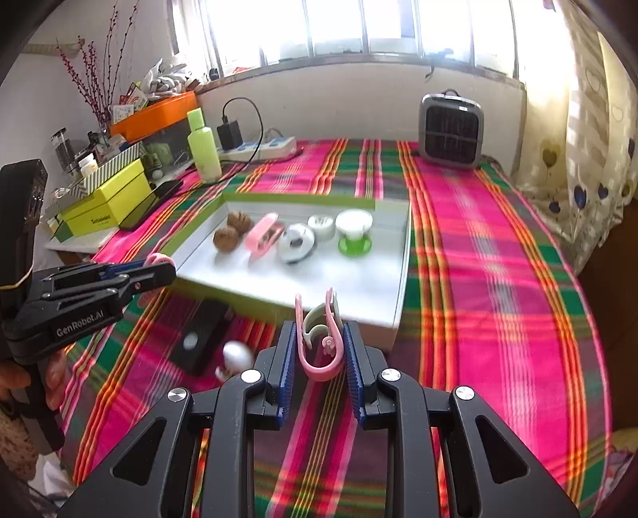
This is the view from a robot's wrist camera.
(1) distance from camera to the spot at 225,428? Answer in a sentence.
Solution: In camera coordinates, the spot at 225,428 has a depth of 5.1 cm.
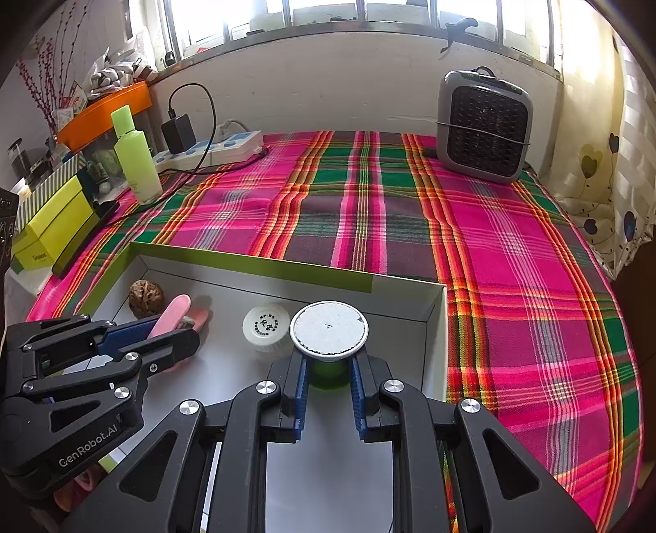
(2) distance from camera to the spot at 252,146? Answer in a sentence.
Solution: In camera coordinates, the spot at 252,146 has a depth of 34.1 cm.
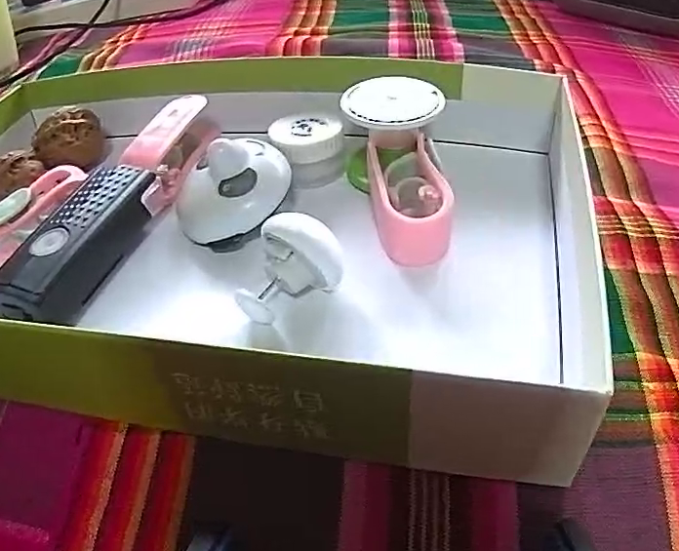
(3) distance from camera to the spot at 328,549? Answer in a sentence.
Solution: In camera coordinates, the spot at 328,549 has a depth of 11.7 cm.
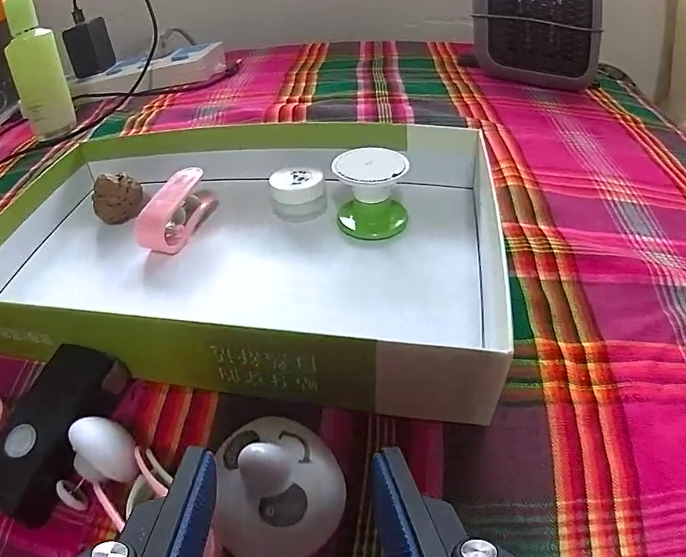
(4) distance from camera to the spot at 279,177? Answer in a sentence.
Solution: In camera coordinates, the spot at 279,177 has a depth of 23.1 cm.
